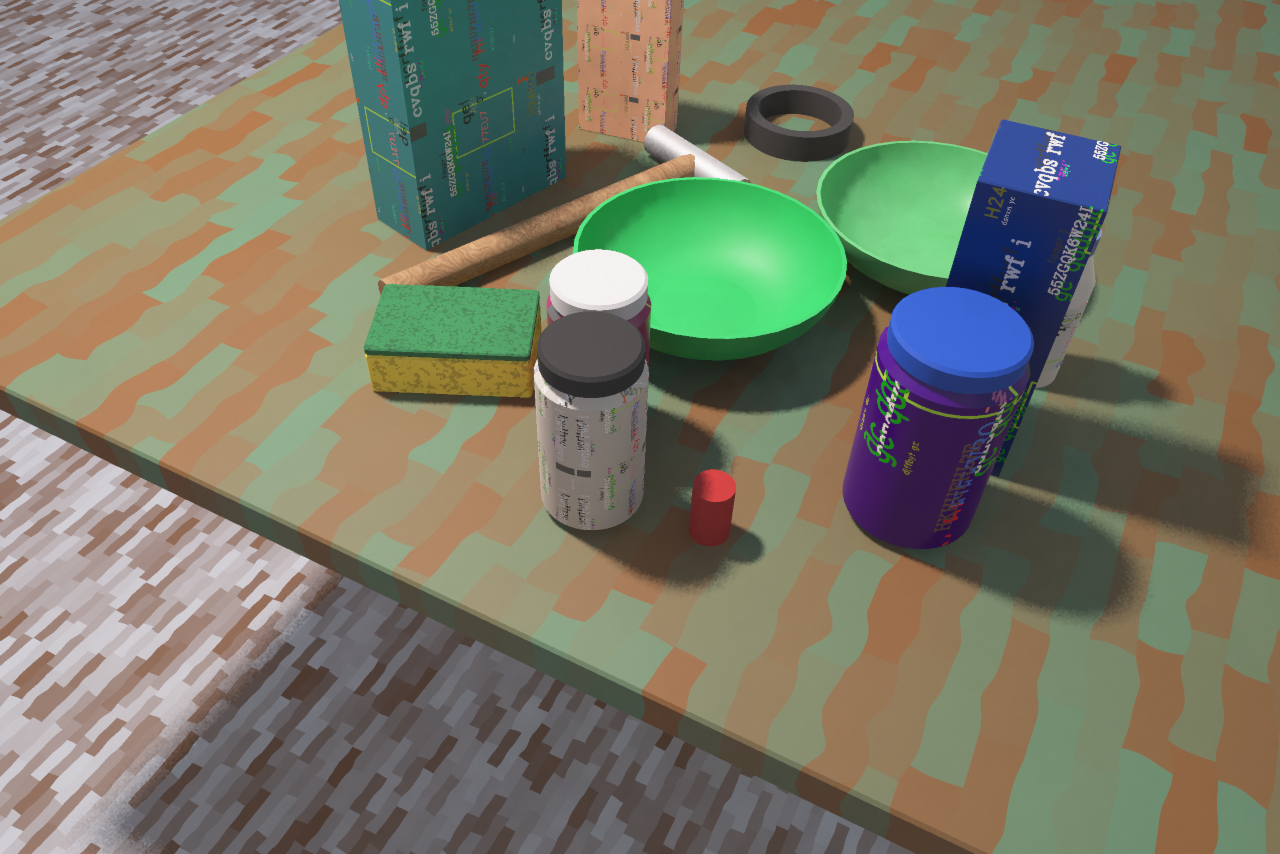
Question: Which is closer: the jar at (935, 415), the bowl at (722, 263)? Reply in plain English.
Answer: Looking at the jar at (935, 415) and the bowl at (722, 263), the camera sits closer to the jar.

Question: Give me the depth of the sponge at (454, 340). [cm] Reply in plain English.
Answer: Along the camera's viewing axis, the sponge at (454, 340) is 67.1 centimetres out.

Question: 100 centimetres — is pixel (38, 0) closer than that to the camera?
Answer: nope

Question: Along the viewing direction, how far away is pixel (536, 304)? [cm] Reply in plain English.
Answer: Pixel (536, 304) is at a depth of 70.0 centimetres.

Question: How far from the camera would you say pixel (1221, 604) is? [cm] Reply in plain English.
Answer: Measured from the camera, pixel (1221, 604) is 58.8 centimetres away.

Question: Now find how far pixel (536, 304) is from the jar at (935, 415). [cm] Reply in plain English.
Answer: The actual distance between the jar at (935, 415) and pixel (536, 304) is close to 29.2 centimetres.

Question: Find the depth of pixel (240, 314). [cm] Reply in plain English.
Answer: From where the picture was taken, pixel (240, 314) is about 74.5 centimetres away.

